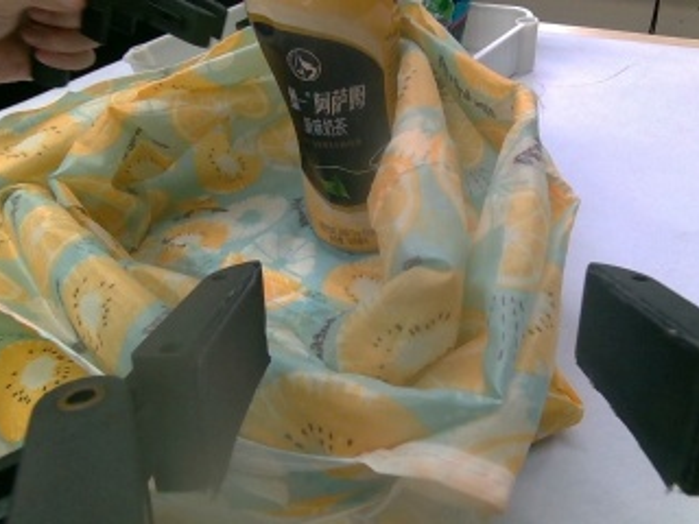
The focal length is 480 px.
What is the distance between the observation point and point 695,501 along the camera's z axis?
0.136m

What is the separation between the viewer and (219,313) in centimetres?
8.0

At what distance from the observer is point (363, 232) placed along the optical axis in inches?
8.94

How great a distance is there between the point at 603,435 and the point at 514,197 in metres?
0.100

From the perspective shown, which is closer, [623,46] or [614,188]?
[614,188]

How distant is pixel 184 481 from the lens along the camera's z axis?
6.9 cm

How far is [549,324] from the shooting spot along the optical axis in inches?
3.90

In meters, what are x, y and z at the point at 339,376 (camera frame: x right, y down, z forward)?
(-0.002, 0.023, 0.095)

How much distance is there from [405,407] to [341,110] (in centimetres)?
13.5

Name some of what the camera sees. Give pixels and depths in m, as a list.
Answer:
- bag (354, 328): 0.100 m
- bottle (339, 112): 0.190 m

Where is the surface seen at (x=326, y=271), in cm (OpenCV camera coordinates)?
(-1.1, 0.5, 23.2)

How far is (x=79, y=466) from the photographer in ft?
0.174

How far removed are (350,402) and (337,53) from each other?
13.1 cm

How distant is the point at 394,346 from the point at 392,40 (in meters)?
0.128

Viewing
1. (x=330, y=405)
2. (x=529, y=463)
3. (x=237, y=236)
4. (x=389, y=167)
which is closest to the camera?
(x=330, y=405)

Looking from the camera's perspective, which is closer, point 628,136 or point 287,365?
point 287,365

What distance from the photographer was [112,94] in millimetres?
236

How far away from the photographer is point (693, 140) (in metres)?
0.262
